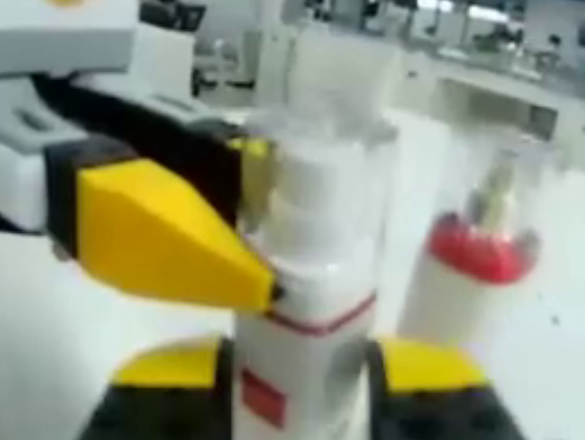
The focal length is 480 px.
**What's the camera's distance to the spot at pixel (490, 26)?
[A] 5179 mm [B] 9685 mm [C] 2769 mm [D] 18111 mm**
[A] 5179 mm

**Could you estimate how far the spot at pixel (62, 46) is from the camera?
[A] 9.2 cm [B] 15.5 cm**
[B] 15.5 cm

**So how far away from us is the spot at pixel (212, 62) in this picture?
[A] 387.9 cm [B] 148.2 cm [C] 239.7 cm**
[A] 387.9 cm

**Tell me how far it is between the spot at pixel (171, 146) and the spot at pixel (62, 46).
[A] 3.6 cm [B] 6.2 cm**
[B] 6.2 cm

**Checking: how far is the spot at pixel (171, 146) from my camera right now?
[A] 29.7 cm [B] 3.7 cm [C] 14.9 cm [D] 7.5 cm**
[C] 14.9 cm

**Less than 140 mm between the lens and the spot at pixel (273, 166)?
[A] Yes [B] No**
[A] Yes

